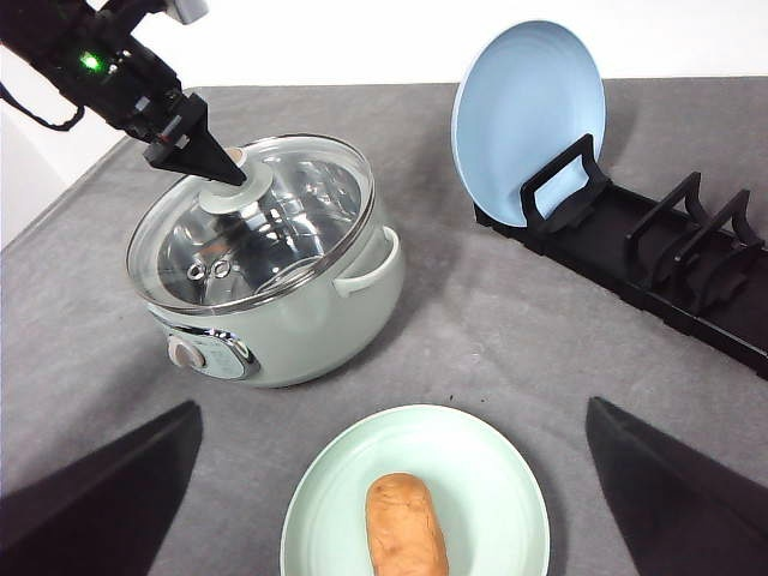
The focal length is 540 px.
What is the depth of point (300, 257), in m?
0.61
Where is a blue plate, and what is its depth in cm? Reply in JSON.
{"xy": [529, 96], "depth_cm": 56.1}
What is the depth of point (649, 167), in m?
0.62
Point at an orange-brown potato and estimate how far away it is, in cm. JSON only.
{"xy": [406, 545], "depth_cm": 36.6}
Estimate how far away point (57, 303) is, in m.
0.72
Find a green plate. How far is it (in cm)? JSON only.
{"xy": [486, 495], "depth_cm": 42.2}
